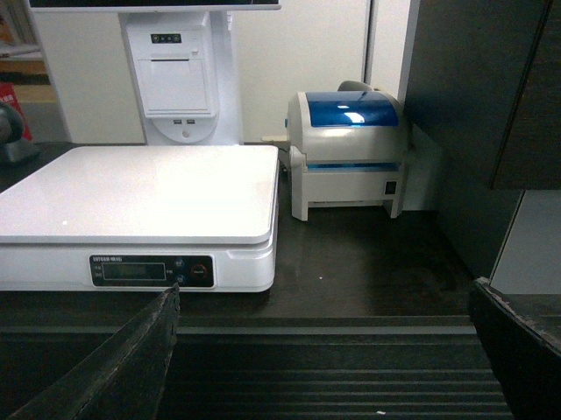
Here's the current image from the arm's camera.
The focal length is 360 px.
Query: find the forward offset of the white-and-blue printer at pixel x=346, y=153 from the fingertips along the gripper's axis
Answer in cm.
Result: 40.1 cm.
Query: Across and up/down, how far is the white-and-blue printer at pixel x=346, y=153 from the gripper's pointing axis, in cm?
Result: Right: 6.9 cm and down: 10.1 cm.
